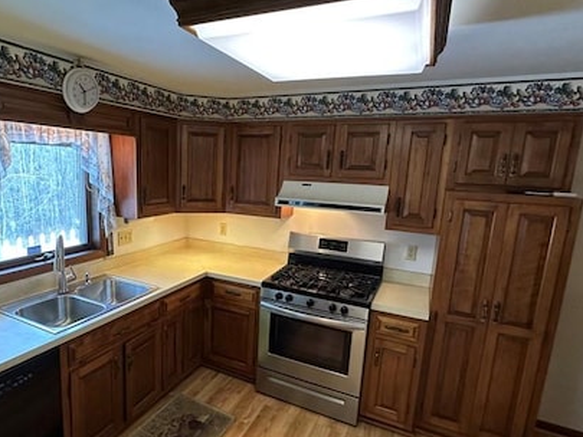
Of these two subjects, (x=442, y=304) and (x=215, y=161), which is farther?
(x=215, y=161)

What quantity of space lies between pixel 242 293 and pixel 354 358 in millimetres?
904

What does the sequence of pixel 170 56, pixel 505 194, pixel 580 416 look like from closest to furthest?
1. pixel 170 56
2. pixel 505 194
3. pixel 580 416

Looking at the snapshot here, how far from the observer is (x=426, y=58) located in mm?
1433

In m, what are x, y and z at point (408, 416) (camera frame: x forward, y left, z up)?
(2.57, -0.73, -1.30)

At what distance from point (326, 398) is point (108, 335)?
1573 millimetres

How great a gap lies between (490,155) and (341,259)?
1.20m

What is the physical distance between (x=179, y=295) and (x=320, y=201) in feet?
4.01

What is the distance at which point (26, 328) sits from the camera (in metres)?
1.66

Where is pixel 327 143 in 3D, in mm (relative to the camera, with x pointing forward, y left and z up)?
(2814, -227, 544)

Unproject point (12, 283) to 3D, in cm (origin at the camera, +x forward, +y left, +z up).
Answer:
(190, 164, -38)

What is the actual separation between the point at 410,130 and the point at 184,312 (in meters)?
2.02

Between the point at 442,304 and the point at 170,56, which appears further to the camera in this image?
the point at 442,304

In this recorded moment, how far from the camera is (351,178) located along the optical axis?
2773mm

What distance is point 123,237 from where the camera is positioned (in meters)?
2.77

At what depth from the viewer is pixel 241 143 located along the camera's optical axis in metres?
3.03

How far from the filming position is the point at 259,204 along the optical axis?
9.89 ft

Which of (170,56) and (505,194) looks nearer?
(170,56)

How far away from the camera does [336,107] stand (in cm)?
275

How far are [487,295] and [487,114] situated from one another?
1.07m

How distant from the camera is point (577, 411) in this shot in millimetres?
2821

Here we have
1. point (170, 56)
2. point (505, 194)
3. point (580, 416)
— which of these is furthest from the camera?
point (580, 416)

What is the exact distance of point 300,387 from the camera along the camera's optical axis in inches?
107
